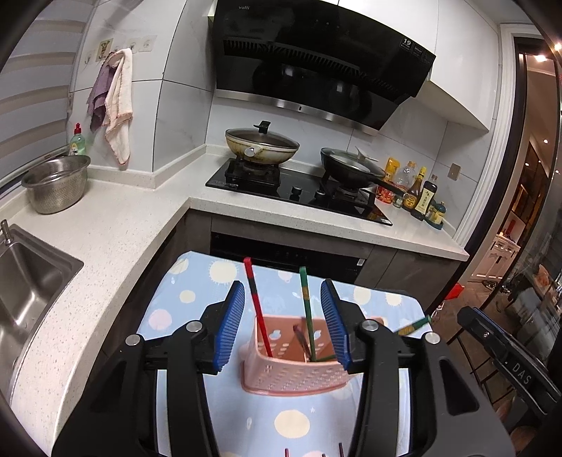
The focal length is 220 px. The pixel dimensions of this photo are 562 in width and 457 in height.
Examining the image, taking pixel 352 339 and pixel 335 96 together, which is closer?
pixel 352 339

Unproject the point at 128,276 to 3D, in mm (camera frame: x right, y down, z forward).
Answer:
(-283, 88, 319)

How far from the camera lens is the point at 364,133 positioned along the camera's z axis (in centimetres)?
109.0

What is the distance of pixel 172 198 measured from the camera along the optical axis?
0.59m

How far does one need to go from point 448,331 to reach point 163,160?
7.923 ft

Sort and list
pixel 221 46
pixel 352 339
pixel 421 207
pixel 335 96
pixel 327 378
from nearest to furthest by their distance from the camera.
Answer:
pixel 352 339, pixel 327 378, pixel 221 46, pixel 335 96, pixel 421 207

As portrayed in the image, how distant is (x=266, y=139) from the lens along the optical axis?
80.9 cm

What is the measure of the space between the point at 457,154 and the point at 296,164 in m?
1.02

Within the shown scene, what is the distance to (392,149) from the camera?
113.3cm

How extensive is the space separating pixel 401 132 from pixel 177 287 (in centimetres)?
135.6

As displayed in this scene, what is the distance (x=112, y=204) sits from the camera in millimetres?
483

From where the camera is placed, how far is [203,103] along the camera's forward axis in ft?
2.84

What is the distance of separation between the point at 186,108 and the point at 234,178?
1.181ft

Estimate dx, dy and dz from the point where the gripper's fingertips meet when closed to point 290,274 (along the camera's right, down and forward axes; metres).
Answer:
(0.021, 0.072, 0.359)

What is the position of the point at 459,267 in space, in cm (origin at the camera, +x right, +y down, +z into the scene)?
(97.2, 21.6, 87.3)

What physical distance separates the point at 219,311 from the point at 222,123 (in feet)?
3.86

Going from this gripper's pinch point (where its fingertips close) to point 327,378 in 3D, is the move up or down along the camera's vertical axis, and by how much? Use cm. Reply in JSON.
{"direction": "down", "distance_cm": 17.2}

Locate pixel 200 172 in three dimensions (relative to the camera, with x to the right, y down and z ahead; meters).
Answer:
(-0.339, -0.233, 0.833)

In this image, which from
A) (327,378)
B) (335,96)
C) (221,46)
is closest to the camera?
(327,378)

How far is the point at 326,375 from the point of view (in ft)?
0.75

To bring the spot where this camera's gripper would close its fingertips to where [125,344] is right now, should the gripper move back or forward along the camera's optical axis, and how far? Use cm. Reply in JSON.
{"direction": "back", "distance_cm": 7.2}

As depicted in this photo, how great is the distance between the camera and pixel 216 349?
69 millimetres

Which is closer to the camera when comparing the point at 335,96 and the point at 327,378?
the point at 327,378

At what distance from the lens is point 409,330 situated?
18.8 cm

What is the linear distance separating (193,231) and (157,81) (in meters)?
0.52

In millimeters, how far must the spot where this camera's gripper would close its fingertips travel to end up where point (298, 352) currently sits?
210

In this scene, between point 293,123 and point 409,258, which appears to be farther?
point 293,123
